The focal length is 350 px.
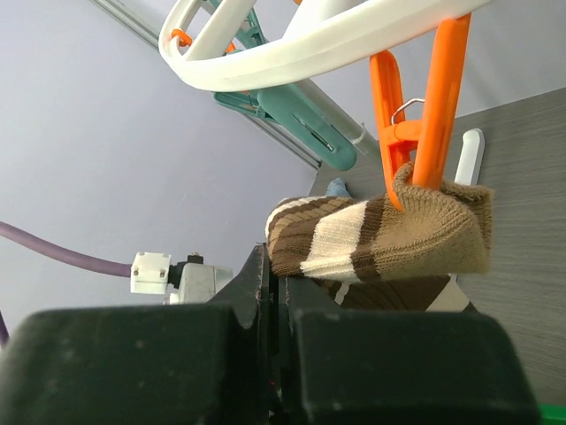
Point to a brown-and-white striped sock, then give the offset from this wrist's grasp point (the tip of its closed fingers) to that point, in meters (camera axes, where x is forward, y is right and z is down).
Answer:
(380, 235), offset (-0.037, 0.034, -0.011)

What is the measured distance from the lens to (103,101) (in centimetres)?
80.4

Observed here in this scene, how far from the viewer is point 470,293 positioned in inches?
19.27

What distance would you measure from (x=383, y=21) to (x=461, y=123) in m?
0.638

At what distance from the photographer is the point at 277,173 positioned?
1.041 metres

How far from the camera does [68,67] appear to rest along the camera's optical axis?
769mm

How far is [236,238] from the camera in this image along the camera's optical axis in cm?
96.8

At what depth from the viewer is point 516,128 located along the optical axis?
566 millimetres

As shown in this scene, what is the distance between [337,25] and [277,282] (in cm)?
10.0

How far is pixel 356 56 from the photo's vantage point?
13.7 cm

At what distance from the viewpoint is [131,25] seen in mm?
824

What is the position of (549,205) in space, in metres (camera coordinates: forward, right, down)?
(0.465, 0.360, -0.008)

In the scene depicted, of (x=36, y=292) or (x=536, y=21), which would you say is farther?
(x=36, y=292)

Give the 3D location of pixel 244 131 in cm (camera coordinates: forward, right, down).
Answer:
(98.9, -11.4, -23.0)

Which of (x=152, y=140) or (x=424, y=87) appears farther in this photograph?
(x=152, y=140)

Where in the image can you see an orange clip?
(416, 133)

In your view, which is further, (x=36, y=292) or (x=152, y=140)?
(x=152, y=140)

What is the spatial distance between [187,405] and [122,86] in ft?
3.077

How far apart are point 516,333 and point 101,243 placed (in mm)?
805
